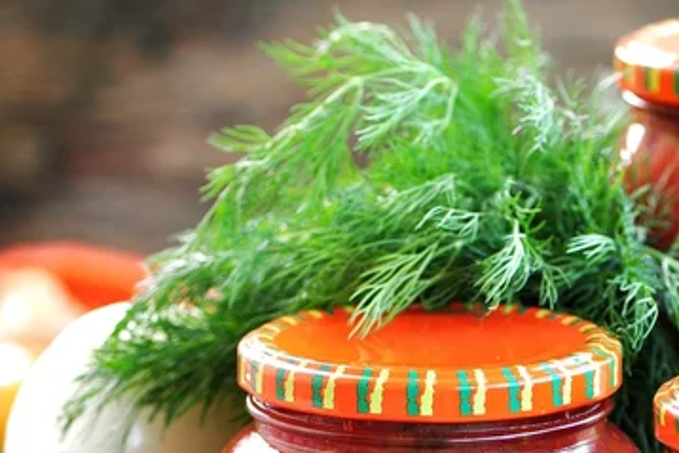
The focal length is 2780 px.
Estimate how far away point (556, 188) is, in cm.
65.2
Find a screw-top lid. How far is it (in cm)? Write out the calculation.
Position in the image: (433, 366)
Edge pixels: (239, 366), (619, 362)
Span in pixels = sqrt((619 - 239)^2 + (366 - 362)^2) = 380 px
Real span ≈ 8.1 cm
Distance from the camera = focal length * real span / span in pixels = 2780 * 8.1 / 380 = 59.3 cm
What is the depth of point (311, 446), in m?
0.598
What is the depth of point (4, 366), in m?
0.819
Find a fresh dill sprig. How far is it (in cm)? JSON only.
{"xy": [431, 218], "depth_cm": 63.4}
